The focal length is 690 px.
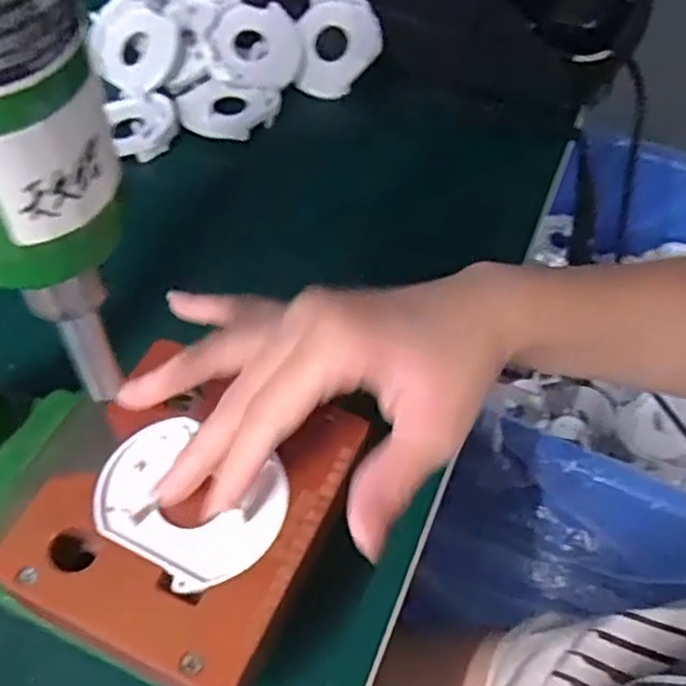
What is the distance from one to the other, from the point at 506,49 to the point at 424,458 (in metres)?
0.415

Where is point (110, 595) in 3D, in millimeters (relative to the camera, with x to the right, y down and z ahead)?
(-80, 87, 223)

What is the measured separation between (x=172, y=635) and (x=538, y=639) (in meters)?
0.298

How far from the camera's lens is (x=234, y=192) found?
20.34 inches

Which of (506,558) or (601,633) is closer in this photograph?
(601,633)

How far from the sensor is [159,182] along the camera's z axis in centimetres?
48.7

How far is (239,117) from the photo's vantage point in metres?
0.498

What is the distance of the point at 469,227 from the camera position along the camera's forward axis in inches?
22.64

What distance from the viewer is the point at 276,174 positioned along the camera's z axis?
0.530 m

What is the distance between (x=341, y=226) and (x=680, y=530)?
0.347 m

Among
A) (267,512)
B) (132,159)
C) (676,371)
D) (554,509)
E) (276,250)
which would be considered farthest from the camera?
(554,509)

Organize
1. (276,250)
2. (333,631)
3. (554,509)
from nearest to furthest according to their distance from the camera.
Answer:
(333,631), (276,250), (554,509)

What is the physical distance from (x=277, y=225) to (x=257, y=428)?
33.0 cm

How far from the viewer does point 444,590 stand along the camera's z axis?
66.5 centimetres

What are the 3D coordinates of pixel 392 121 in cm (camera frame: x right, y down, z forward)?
(3.4, -16.1, 54.4)

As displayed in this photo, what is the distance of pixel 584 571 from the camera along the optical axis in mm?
618

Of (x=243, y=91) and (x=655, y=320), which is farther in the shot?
(x=243, y=91)

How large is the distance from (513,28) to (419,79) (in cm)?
7.5

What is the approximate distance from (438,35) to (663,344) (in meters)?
0.321

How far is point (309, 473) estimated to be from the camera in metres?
0.258

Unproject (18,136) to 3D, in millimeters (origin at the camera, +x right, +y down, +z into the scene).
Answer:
(-59, -37, 127)

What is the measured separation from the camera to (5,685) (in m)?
0.265
